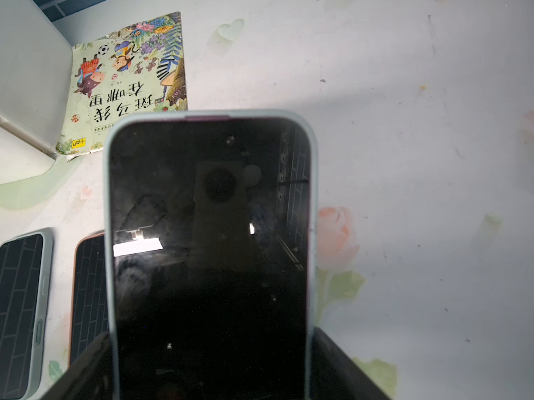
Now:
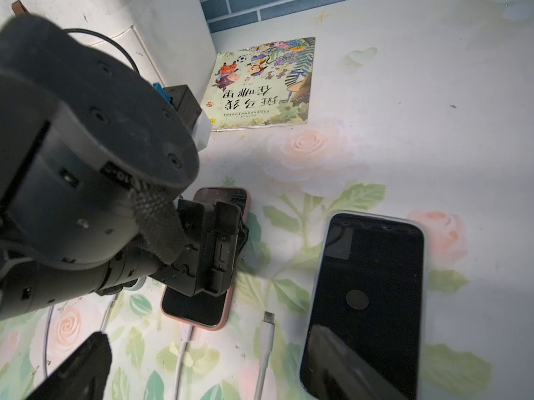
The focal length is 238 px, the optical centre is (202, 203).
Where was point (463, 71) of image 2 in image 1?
[324, 37]
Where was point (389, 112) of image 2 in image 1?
[266, 96]
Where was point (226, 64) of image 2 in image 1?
[86, 60]
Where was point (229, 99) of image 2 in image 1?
[97, 107]
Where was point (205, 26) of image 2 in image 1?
[38, 13]
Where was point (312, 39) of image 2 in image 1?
[177, 14]
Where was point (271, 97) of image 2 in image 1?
[145, 97]
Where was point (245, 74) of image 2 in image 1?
[110, 70]
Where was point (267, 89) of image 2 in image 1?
[138, 87]
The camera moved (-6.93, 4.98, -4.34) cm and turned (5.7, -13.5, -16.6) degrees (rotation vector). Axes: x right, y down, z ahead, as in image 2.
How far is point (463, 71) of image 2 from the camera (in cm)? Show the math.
Match in image 1: (324, 37)
Lens distortion: small, but non-square pixels can throw off triangulation
Estimated depth ≈ 26.9 cm
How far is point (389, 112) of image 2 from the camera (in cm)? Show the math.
Match in image 1: (266, 96)
Lens distortion: small, but non-square pixels can throw off triangulation
Estimated depth ≈ 27.8 cm
